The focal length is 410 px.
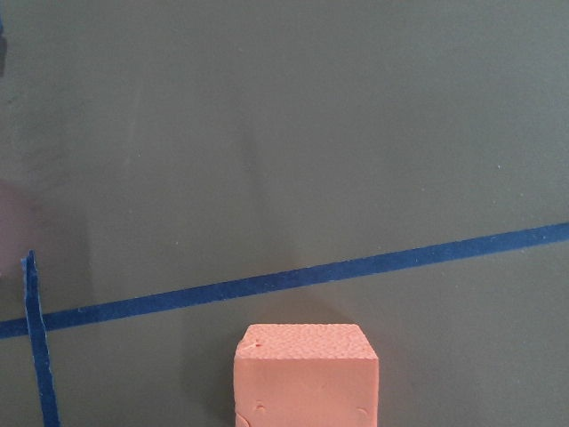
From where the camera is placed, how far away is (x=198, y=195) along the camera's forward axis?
0.23 metres

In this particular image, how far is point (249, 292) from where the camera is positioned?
8.72 inches

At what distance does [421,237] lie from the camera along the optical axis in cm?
21.8

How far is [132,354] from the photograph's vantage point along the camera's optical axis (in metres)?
0.22

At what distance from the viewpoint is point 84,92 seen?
230 mm

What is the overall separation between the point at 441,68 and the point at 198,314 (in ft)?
0.61

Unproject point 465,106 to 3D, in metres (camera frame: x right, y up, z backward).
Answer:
(0.096, 0.058, -0.219)

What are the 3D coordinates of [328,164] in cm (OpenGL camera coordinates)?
(2.4, 2.8, -22.2)

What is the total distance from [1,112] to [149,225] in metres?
0.11

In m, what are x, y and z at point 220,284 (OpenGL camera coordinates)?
(-0.035, -0.037, -0.222)

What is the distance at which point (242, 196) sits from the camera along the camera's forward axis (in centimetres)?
22.3

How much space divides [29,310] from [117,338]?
0.05 metres

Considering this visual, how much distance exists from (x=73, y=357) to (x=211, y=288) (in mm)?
84

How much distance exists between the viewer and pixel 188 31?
22.8 cm

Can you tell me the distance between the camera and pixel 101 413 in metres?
0.22

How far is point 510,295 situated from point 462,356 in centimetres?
4.0

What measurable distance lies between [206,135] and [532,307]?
0.639 ft

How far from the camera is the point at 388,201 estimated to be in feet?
0.72
